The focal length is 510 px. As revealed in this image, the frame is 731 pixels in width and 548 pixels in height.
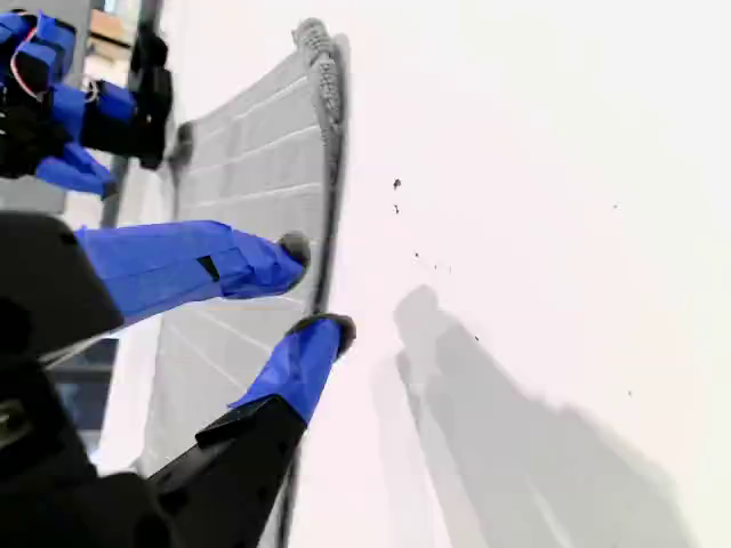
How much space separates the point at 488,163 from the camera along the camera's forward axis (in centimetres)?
13.6

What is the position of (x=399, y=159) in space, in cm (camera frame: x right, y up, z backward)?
(1.0, 3.8, -17.0)

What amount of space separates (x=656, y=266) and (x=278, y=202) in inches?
7.31

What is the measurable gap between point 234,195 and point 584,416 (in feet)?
0.824

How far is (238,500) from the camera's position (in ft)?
0.273

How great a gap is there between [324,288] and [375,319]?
0.128 feet

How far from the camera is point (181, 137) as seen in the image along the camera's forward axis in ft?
1.511

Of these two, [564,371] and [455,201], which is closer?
[564,371]

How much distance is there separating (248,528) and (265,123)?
234 mm

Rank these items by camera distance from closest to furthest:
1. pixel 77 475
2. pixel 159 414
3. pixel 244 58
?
pixel 77 475 → pixel 244 58 → pixel 159 414

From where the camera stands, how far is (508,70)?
13.3cm

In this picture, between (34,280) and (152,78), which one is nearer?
(34,280)

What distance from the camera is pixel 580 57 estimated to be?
115 mm

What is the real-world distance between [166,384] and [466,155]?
1.155ft

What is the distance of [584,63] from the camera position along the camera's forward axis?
11.4 cm

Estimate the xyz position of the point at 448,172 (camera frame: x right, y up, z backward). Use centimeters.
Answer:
(2.3, 2.9, -14.9)

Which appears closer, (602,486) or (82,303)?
(82,303)

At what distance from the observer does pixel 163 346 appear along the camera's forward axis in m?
0.443

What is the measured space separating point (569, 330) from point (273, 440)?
0.064m

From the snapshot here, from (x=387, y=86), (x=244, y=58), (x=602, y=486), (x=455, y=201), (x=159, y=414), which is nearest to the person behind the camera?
(x=602, y=486)

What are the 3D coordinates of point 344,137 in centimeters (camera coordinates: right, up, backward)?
(-1.0, 5.4, -20.5)

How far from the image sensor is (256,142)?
289 mm

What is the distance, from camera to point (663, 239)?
0.096m
